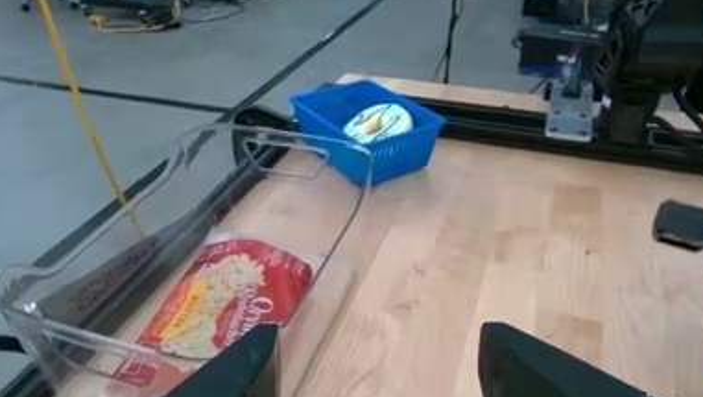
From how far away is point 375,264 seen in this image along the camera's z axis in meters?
0.51

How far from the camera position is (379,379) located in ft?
1.32

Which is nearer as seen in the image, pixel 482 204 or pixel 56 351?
pixel 56 351

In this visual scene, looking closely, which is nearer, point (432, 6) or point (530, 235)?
point (530, 235)

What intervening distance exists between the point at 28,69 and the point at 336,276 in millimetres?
3505

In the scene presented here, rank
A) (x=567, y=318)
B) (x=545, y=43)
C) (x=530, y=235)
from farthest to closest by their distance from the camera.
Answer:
(x=545, y=43)
(x=530, y=235)
(x=567, y=318)

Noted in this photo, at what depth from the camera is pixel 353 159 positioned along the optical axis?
2.032ft

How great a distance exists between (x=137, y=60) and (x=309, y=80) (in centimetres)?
111.6

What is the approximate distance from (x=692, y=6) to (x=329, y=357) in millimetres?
484

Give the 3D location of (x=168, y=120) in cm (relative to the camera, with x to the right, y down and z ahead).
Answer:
(-85.7, -36.1, 278.9)

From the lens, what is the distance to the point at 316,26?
13.221ft

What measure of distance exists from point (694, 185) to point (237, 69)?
2.99 m

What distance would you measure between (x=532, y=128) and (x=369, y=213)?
0.834ft

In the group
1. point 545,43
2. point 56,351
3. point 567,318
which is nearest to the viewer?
point 56,351

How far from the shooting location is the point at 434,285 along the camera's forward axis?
0.49 metres

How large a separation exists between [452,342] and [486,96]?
46.5cm

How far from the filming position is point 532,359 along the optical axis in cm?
8.7

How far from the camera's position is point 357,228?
56.0cm

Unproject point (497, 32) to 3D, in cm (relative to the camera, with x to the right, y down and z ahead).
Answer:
(90.3, -102.8, 384.0)

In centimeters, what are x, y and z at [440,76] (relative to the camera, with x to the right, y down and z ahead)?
(45.9, -63.1, 319.8)

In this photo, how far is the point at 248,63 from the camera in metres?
3.45

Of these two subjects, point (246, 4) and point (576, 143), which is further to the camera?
point (246, 4)

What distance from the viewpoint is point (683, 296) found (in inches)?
18.87
